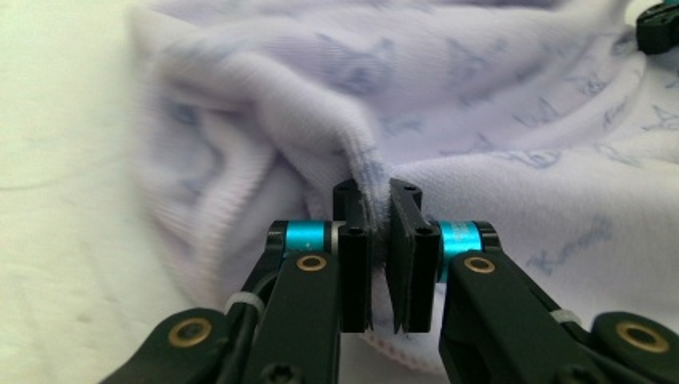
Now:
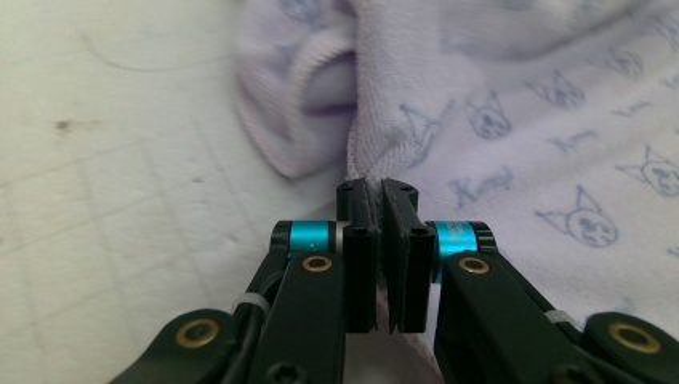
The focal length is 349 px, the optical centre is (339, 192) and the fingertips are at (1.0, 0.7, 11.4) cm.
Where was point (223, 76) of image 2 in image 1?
[119, 180]
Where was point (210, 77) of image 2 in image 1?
[104, 183]
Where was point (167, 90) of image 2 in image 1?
[51, 207]
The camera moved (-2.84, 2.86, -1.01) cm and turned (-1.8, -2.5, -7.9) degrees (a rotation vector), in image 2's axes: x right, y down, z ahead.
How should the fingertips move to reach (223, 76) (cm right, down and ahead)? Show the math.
In image 1: (119, 180)
Lens distortion: small
Corrected for the turn = (119, 180) rotated by (1.8, 2.5, 7.9) degrees = (143, 141)
Shift in x = 143 − 223 = -80 px
Pixels from centre = 143 − 339 = -196 px
Depth = (focal length × move right − pixels from centre × move ahead) ÷ shift = (349 × (-2.84) − (-196) × (-1.01)) ÷ (-80) = (-991.16 − 197.96) ÷ (-80) = -1189.12 ÷ (-80) = 14.9 cm
Right of the camera = (x − centre x) × depth ÷ focal length = (223 − 339) × 14.9 ÷ 349 = -5.0 cm
Down from the camera = (y − centre y) × depth ÷ focal length = (76 − 192) × 14.9 ÷ 349 = -5.0 cm
Offset = (right, down, depth) − fingertips = (-5.0, -5.0, 14.9) − (1.0, 0.7, 11.4) = (-6.0, -5.7, 3.5) cm
Between the fingers? no
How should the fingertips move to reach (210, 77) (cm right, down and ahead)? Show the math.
In image 1: (104, 183)
Lens distortion: small
Corrected for the turn = (104, 183) rotated by (1.8, 2.5, 7.9) degrees = (129, 142)
Shift in x = 129 − 210 = -81 px
Pixels from centre = 129 − 339 = -210 px
Depth = (focal length × move right − pixels from centre × move ahead) ÷ shift = (349 × (-2.84) − (-210) × (-1.01)) ÷ (-81) = (-991.16 − 212.1) ÷ (-81) = -1203.26 ÷ (-81) = 14.9 cm
Right of the camera = (x − centre x) × depth ÷ focal length = (210 − 339) × 14.9 ÷ 349 = -5.5 cm
Down from the camera = (y − centre y) × depth ÷ focal length = (77 − 192) × 14.9 ÷ 349 = -4.9 cm
Offset = (right, down, depth) − fingertips = (-5.5, -4.9, 14.9) − (1.0, 0.7, 11.4) = (-6.5, -5.6, 3.5) cm
Between the fingers? no
